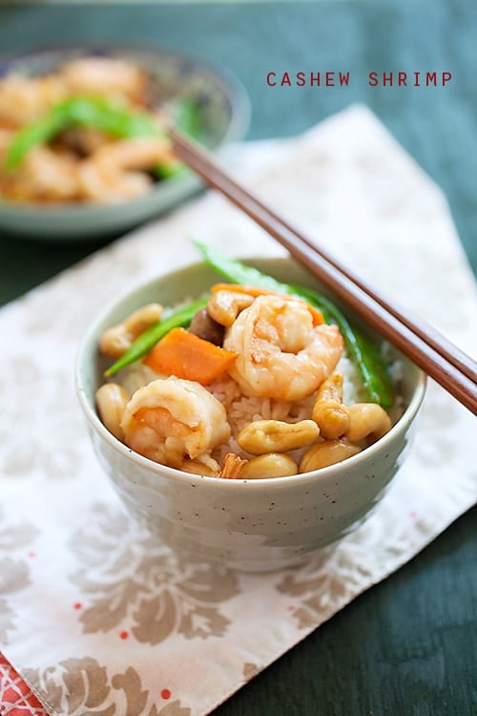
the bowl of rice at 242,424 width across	10.8 centimeters.
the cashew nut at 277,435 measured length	2.6 centimeters.
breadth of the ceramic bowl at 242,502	10.2 centimeters.
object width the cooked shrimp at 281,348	3.7 centimeters.
